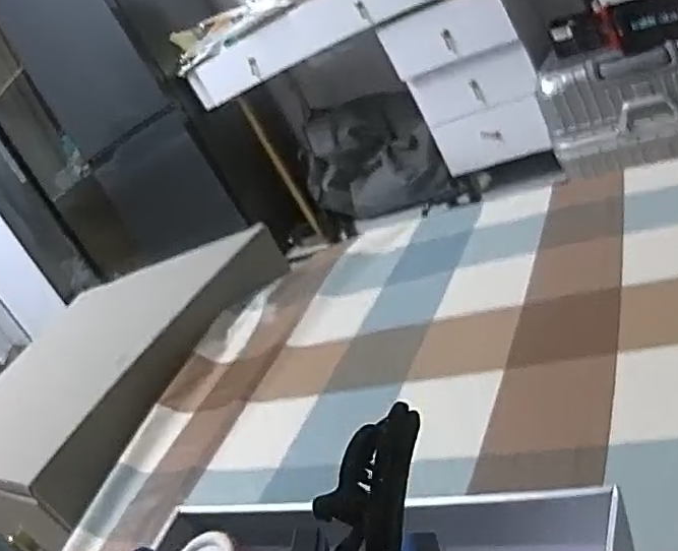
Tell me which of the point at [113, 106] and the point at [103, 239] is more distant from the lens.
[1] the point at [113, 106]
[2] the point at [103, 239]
2
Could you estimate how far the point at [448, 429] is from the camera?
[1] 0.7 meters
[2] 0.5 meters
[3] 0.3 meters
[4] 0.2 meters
3
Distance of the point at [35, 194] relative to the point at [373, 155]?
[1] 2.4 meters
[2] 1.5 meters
2
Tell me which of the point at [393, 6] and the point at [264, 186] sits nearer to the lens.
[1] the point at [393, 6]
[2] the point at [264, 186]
1
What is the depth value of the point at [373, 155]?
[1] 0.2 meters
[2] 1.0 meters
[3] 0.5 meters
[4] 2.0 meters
4
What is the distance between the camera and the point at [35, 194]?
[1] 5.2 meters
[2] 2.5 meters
2
